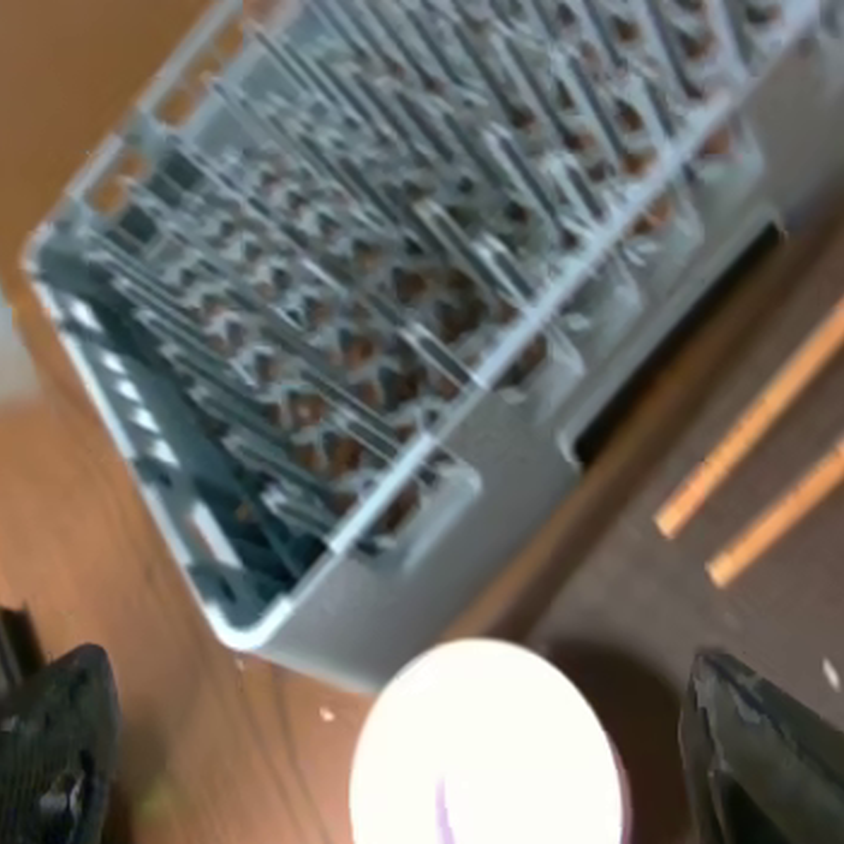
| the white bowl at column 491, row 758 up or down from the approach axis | down |
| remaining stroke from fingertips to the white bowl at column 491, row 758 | 18.7 centimetres |
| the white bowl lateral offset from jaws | 4.5 centimetres to the right |
